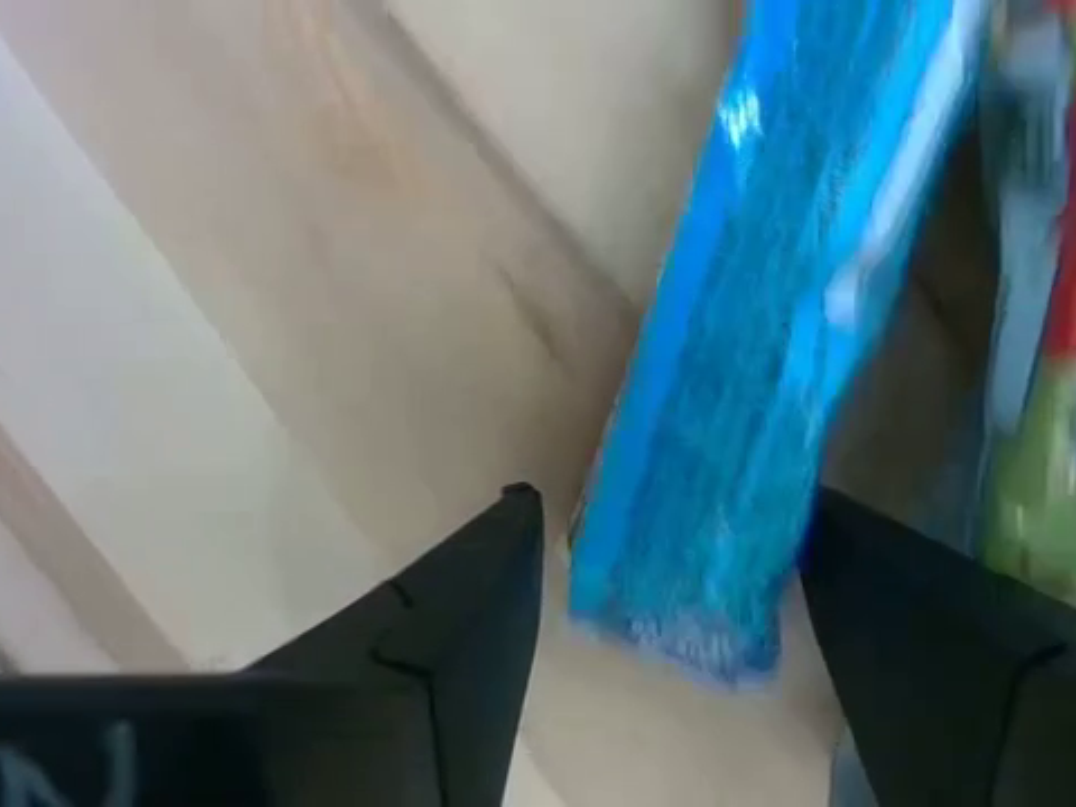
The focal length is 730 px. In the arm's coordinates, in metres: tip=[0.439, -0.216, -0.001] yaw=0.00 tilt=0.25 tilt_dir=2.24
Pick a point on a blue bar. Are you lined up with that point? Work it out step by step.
Blue bar: at (767, 382)
Going straight down, the gripper lands at: (686, 521)
Error right in the picture: about 0.010 m
Error up in the picture: about 0.024 m
Picture right, in the arm's axes = (cos(yaw), sin(yaw)) = (cos(0.00), sin(0.00)) = (1.000, 0.000)
Picture up, in the arm's axes = (-sin(yaw), cos(yaw)) = (0.000, 1.000)
Move = error right * picture right + error up * picture up = 0.010 * (1.000, 0.000) + 0.024 * (0.000, 1.000) = (0.010, 0.024) m
Goal = tip + move = (0.439, -0.216) + (0.010, 0.024) = (0.449, -0.192) m
Distance to move = sqrt(0.010^2 + 0.024^2) = 0.026 m
Lined up (within 0.02 m)? 0.026 >= 0.02, so no
